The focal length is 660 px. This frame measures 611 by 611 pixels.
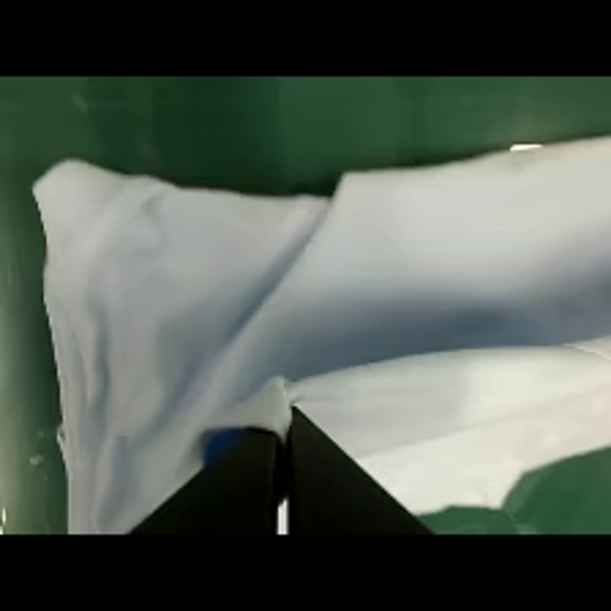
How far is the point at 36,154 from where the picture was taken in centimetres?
24.4

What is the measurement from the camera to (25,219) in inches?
9.75

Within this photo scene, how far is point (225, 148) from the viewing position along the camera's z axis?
0.839 ft
